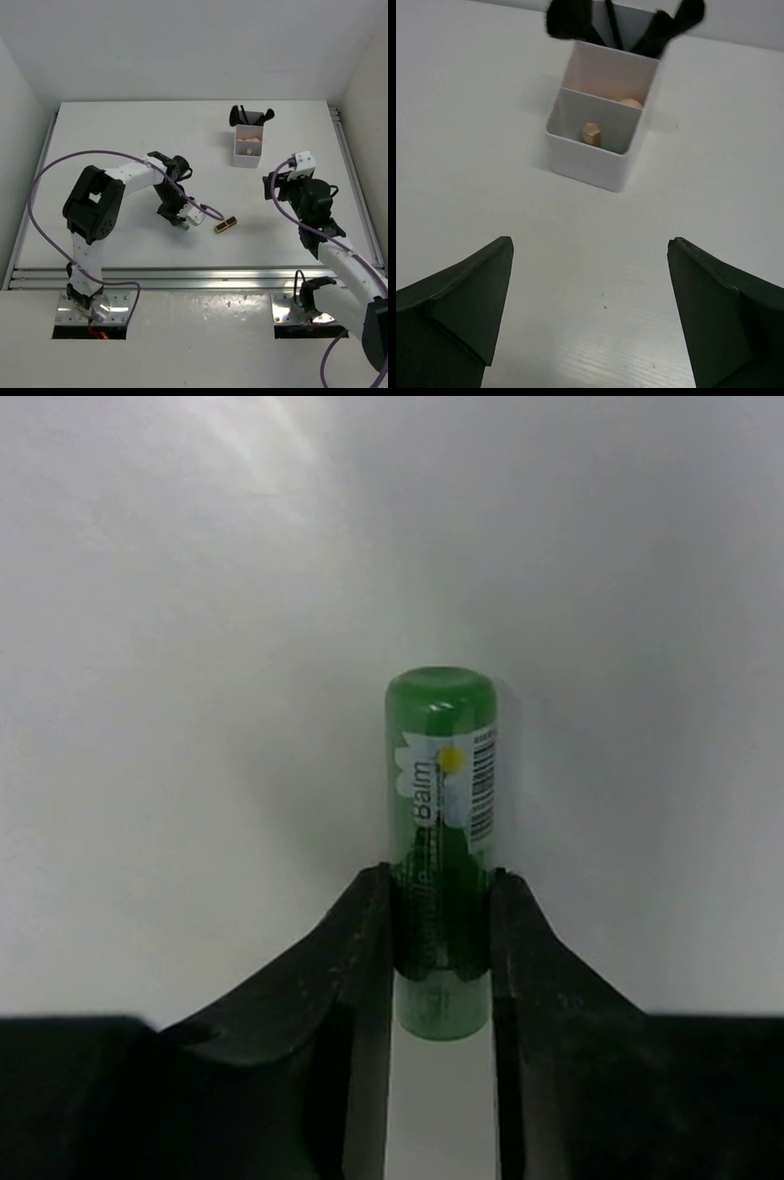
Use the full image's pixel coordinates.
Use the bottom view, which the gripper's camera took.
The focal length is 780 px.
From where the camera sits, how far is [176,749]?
15.1cm

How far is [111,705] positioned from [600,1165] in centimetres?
12.8

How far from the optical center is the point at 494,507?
0.133m

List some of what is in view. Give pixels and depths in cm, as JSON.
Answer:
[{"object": "tube", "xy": [439, 764], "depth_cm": 12.5}]

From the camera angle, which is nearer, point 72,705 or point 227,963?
point 72,705

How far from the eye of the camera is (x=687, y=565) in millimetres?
135

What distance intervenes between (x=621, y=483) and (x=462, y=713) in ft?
0.167

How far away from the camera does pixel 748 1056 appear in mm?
32

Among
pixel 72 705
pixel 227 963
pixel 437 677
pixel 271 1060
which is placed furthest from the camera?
pixel 227 963

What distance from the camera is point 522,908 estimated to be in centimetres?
12.1

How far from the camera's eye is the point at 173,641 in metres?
0.144

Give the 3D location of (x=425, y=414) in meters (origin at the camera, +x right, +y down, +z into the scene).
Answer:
(0.006, -0.062, 0.128)

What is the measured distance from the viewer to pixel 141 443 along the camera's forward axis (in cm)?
13.2

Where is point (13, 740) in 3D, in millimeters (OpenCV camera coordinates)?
(-70, -9, 152)

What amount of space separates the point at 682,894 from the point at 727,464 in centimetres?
8.6

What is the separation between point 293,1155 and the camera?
72 millimetres

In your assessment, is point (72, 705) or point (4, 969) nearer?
point (72, 705)

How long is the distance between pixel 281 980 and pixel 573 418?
10.1 cm
